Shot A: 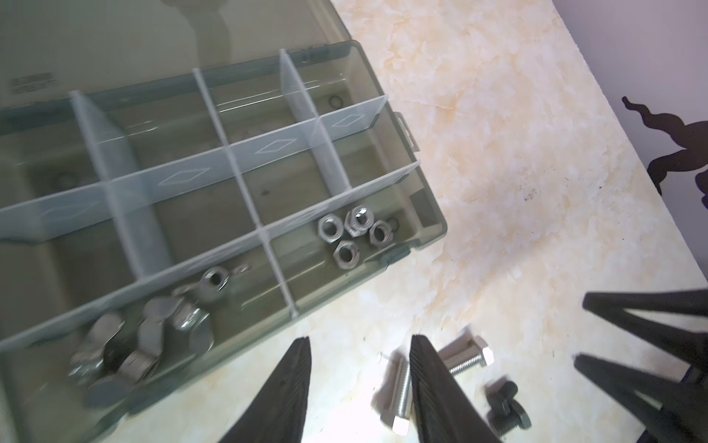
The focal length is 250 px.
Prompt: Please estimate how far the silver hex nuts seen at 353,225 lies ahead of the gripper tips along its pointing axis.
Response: Roughly 5.3in

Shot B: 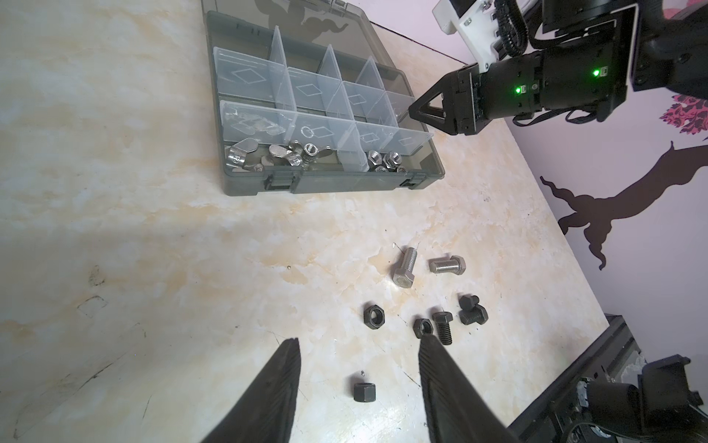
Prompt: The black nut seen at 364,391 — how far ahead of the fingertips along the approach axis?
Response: Roughly 2.8in

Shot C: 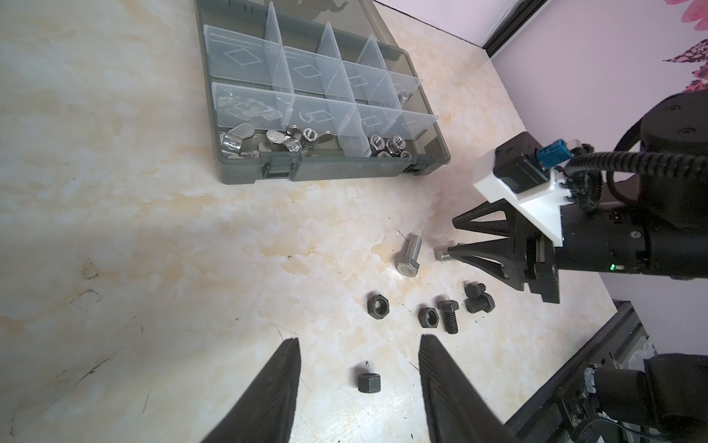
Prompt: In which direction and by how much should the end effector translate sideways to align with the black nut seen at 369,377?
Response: 0.5in to the right

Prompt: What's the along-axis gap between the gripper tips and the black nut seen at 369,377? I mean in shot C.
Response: Roughly 2.9in

